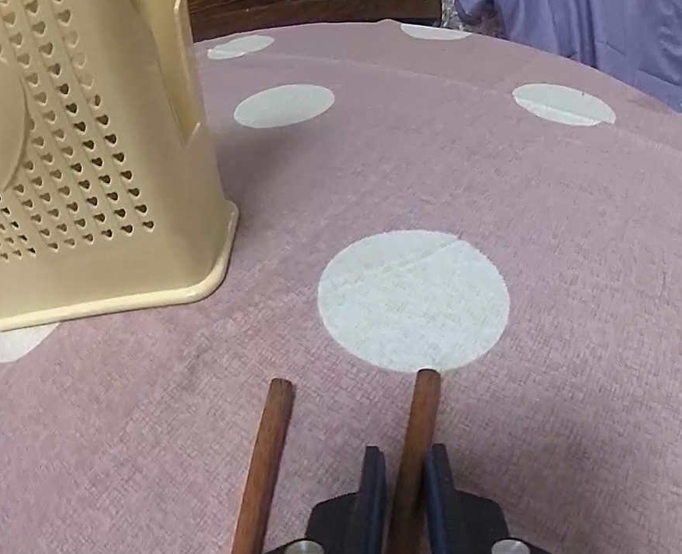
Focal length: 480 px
<question>Is the surface at (x=623, y=514) farther from the camera than the surface at (x=561, y=412), or is it the other way around?</question>
<answer>the surface at (x=561, y=412)</answer>
<question>Roughly how far is the surface at (x=623, y=514) from the surface at (x=231, y=323) in the actual scene?</question>
<answer>5.6 in</answer>
<question>what is distance of the surface at (x=634, y=17) to the camera</question>
<answer>20.8 in</answer>
<question>Where along the depth axis is the surface at (x=231, y=323), counting from the camera?</question>
<answer>6.7 in</answer>
<question>between the surface at (x=127, y=284) and the surface at (x=1, y=211) which is further from camera</question>
<answer>the surface at (x=127, y=284)</answer>
<question>depth from camera for the surface at (x=207, y=519)</question>
<answer>4.7 in</answer>
